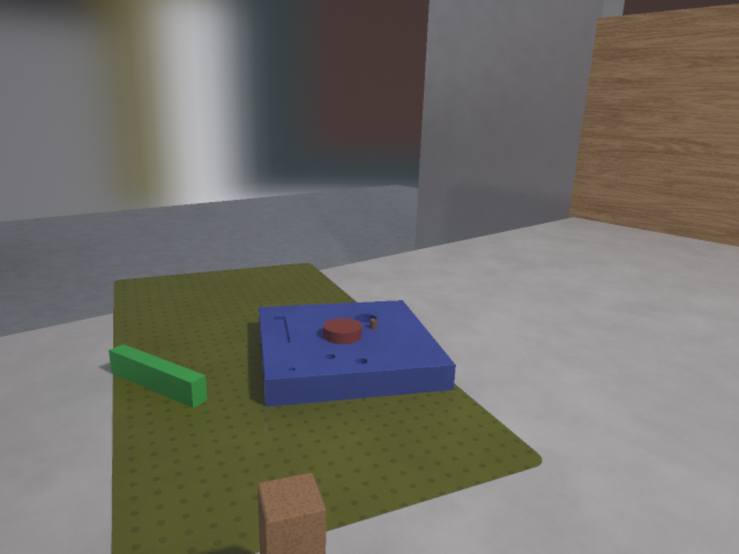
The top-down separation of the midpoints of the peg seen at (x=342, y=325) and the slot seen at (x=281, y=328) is 6 cm.
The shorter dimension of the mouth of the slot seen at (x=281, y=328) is 1 cm.
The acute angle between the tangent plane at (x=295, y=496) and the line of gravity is 90°.
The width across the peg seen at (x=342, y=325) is 3 cm.
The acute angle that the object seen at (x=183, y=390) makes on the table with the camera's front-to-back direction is 60°.
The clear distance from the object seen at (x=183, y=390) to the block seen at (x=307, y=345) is 4 cm.
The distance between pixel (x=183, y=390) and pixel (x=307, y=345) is 11 cm.
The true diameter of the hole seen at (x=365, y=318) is 2 cm.
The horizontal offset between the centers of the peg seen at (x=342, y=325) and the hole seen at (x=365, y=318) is 5 cm.
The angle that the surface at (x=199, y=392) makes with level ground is 90°.
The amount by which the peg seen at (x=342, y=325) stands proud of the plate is 1 cm.
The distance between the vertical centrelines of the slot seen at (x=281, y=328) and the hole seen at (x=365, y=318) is 8 cm.
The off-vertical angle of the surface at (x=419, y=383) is 0°.
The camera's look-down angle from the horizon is 18°.
